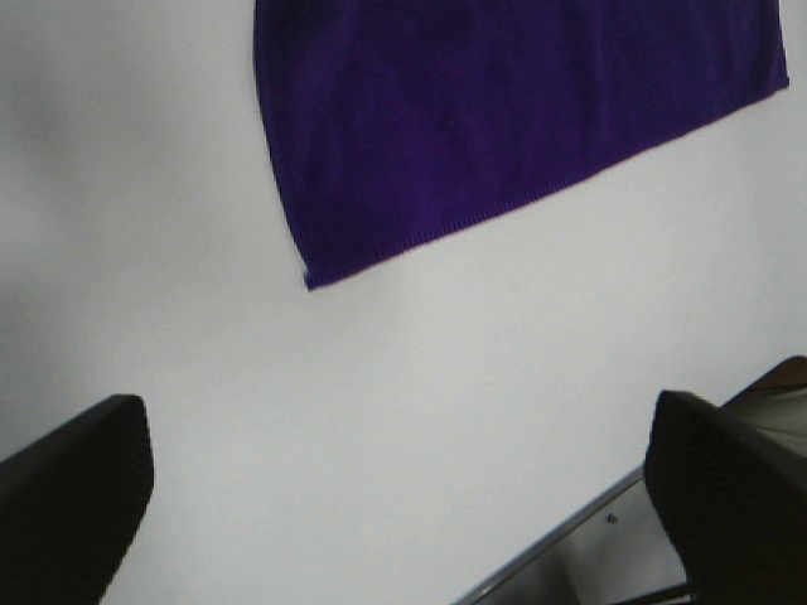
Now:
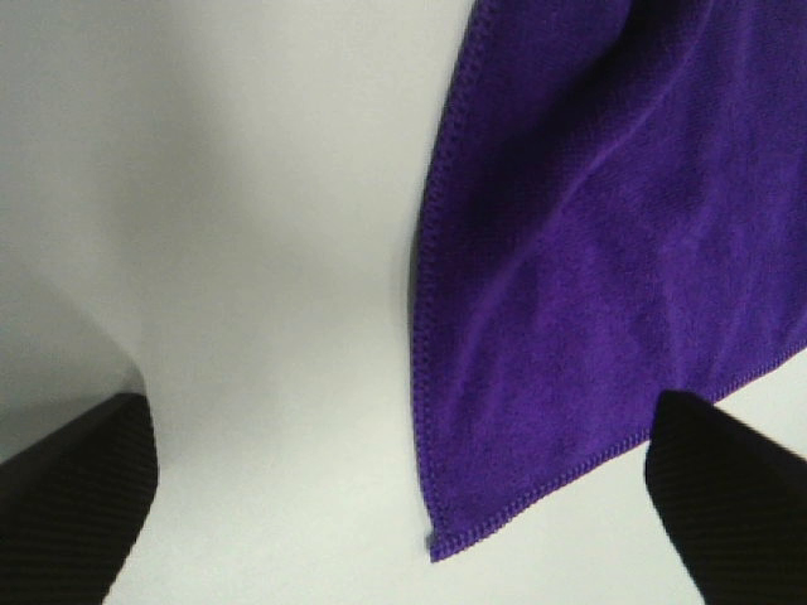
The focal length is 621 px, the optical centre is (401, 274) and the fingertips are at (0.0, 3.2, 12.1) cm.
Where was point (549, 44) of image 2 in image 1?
out of view
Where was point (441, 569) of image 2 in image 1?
[317, 297]
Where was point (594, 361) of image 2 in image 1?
[413, 153]
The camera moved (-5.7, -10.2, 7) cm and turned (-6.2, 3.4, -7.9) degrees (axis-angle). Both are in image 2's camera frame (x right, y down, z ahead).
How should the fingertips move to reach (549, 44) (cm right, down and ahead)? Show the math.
In image 1: out of view, so can't triangulate
Depth ≈ 13.9 cm
Right of the camera = (x - centre x) × depth / focal length = (549 - 401) × 13.9 / 621 = 3.3 cm
Down from the camera = (y - centre y) × depth / focal length = (44 - 274) × 13.9 / 621 = -5.1 cm
Offset = (right, down, depth) - fingertips = (3.3, -5.1, 13.9) - (0.0, 3.2, 12.1) = (3.3, -8.3, 1.8) cm
Is that point where the fingertips would close? no
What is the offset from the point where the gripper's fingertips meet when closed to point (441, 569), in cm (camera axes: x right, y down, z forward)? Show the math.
In image 1: (317, 297)
Lens distortion: small
With the camera's turn undone = (317, 297) rotated by (6.2, -3.4, 7.9) degrees = (281, 215)
Disparity in y = 215 - 569 = -354 px
Pixels from centre = 215 - 274 = -59 px
Depth = (focal length × move down - pixels from centre × move ahead) / disparity = (621 × (-10.2) - (-59) × 7) / (-354) = (-6334.2 - (-413)) / (-354) = -5921.2 / (-354) = 16.7 cm
Right of the camera = (x - centre x) × depth / focal length = (441 - 401) × 16.7 / 621 = 1.1 cm
Down from the camera = (y - centre y) × depth / focal length = (569 - 274) × 16.7 / 621 = 7.9 cm
Offset = (right, down, depth) - fingertips = (1.1, 7.9, 16.7) - (0.0, 3.2, 12.1) = (1.1, 4.7, 4.6) cm
Is that point where the fingertips would close? no
